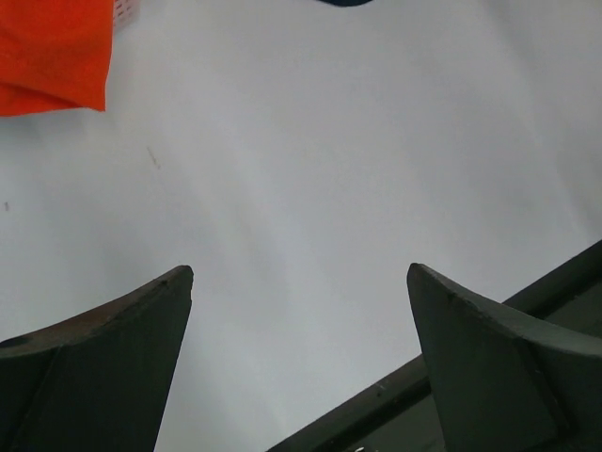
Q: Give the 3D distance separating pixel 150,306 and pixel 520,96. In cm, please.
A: It's about 51.1 cm.
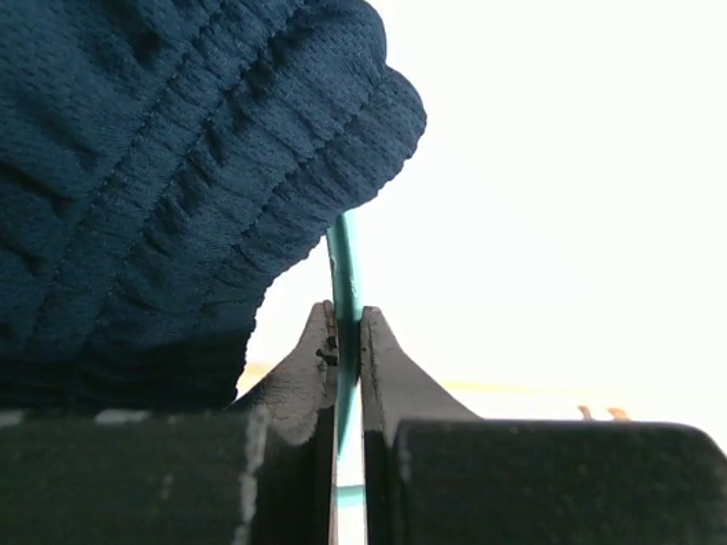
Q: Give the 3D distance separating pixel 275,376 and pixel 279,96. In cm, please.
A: It's about 5.1 cm.
